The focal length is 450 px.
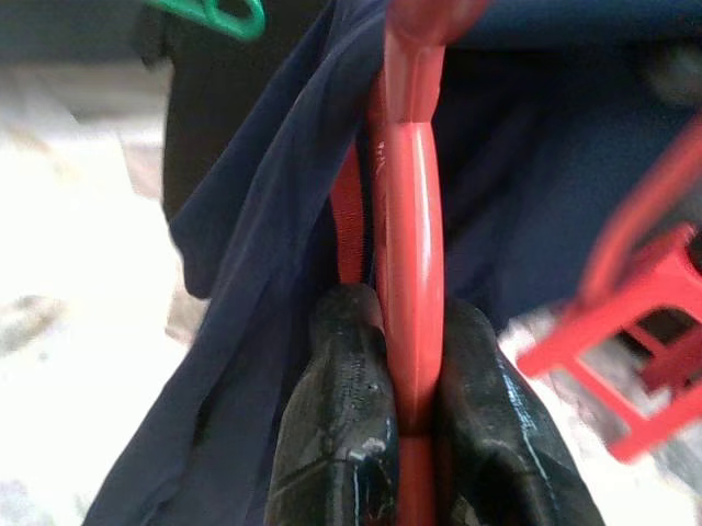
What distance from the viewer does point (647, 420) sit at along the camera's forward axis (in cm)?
98.4

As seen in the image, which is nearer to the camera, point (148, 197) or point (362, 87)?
point (362, 87)

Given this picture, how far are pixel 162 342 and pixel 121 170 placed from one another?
48.7 cm

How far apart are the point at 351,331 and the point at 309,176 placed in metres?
0.04

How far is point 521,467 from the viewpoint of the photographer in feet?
0.18

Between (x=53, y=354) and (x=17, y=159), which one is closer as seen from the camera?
(x=53, y=354)

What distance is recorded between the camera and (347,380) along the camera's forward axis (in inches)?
2.48

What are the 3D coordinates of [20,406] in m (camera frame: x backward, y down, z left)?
(-0.691, 0.219, 0.523)

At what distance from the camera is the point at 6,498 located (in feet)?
2.02

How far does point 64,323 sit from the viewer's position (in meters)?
0.79

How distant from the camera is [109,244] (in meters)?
0.93

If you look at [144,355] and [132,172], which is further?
[132,172]

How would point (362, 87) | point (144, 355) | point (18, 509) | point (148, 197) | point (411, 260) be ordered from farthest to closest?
1. point (148, 197)
2. point (144, 355)
3. point (18, 509)
4. point (362, 87)
5. point (411, 260)

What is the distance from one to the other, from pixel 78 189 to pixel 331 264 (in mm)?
1078

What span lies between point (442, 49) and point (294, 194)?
0.180 feet

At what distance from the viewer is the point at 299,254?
11.4 centimetres

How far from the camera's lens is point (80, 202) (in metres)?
0.97

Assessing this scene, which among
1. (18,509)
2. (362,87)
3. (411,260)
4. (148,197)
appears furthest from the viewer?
(148,197)

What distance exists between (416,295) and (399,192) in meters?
0.01

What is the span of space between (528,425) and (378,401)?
0.78 inches

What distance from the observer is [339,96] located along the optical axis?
0.293ft

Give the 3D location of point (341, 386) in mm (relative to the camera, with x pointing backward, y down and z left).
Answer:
(-62, 17, 2)

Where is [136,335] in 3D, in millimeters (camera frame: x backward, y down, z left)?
(-824, 131, 407)
